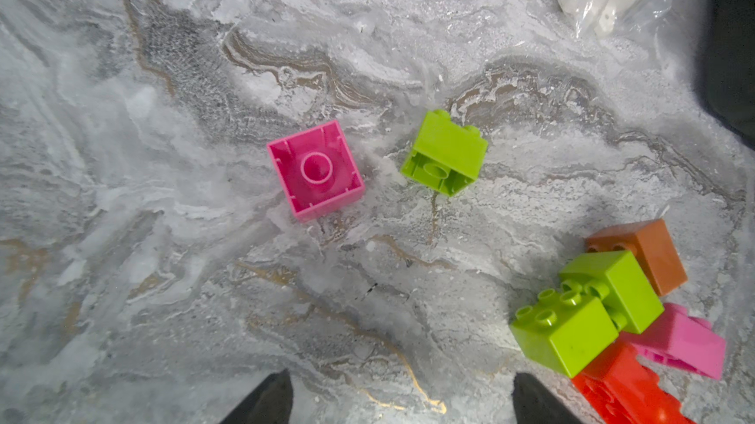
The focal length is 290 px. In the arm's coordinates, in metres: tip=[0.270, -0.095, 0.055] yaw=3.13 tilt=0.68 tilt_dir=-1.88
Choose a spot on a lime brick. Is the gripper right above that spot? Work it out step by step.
Lime brick: at (606, 276)
Spot straight below the gripper: (379, 356)
Offset right in the picture ≈ 0.100 m
Offset up in the picture ≈ 0.035 m
Picture right, in the arm's axes = (cos(yaw), sin(yaw)) = (cos(3.13), sin(3.13)) = (-1.000, 0.012)
Picture up, in the arm's axes = (-sin(yaw), cos(yaw)) = (-0.012, -1.000)
Move = offset right × picture right + offset up × picture up = 0.100 × (-1.000, 0.012) + 0.035 × (-0.012, -1.000) = (-0.100, -0.034) m
Goal = tip + move = (0.270, -0.095) + (-0.100, -0.034) = (0.170, -0.129) m
Length of the move = √((-0.100)² + (-0.034)²) = 0.106 m
Lined up (within 0.02 m)? 0.106 ≥ 0.02, so no
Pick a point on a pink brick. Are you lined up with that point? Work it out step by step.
Pink brick: at (310, 156)
Spot straight below the gripper: (379, 356)
Offset right in the picture ≈ -0.035 m
Offset up in the picture ≈ 0.083 m
Picture right, in the arm's axes = (cos(yaw), sin(yaw)) = (cos(3.13), sin(3.13)) = (-1.000, 0.012)
Picture up, in the arm's axes = (-sin(yaw), cos(yaw)) = (-0.012, -1.000)
Move = offset right × picture right + offset up × picture up = -0.035 × (-1.000, 0.012) + 0.083 × (-0.012, -1.000) = (0.034, -0.083) m
Goal = tip + move = (0.270, -0.095) + (0.034, -0.083) = (0.304, -0.178) m
Length of the move = √(0.034² + (-0.083)²) = 0.090 m
Lined up (within 0.02 m)? 0.090 ≥ 0.02, so no
